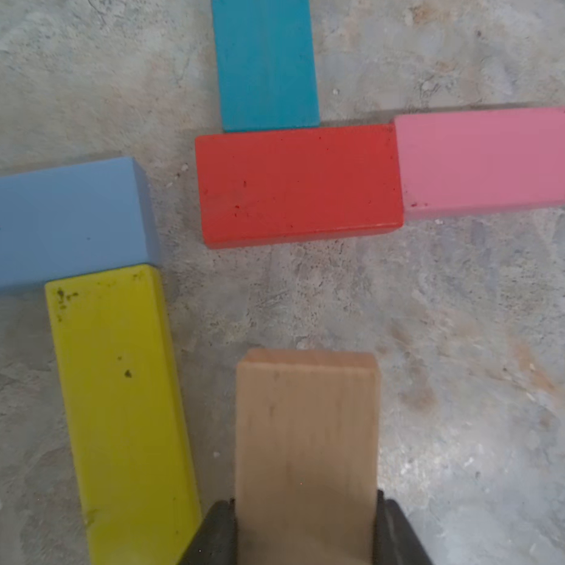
I'm curious how long the red block @ <290, 185> is. (Unit: centimetres) No need to be exact.
6
Calculate the distance from the red block @ <290, 185> to the slanted wood block @ <306, 396>. (Unit: centimetres) No need to be exact.
6
Estimate how far from the lens the slanted wood block @ <306, 396> is. (Unit: centimetres) No need to be exact.
8
